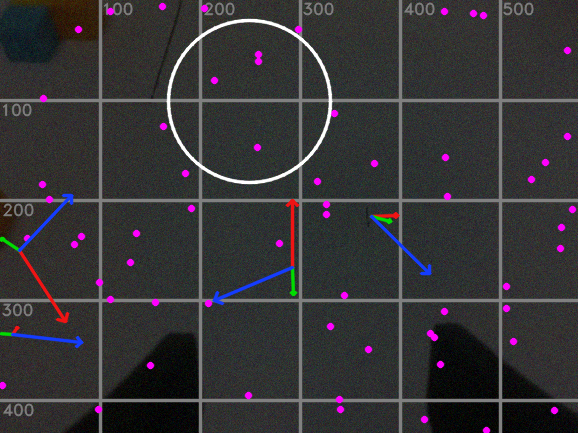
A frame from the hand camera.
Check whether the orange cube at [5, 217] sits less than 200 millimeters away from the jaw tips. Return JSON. {"estimate": false}
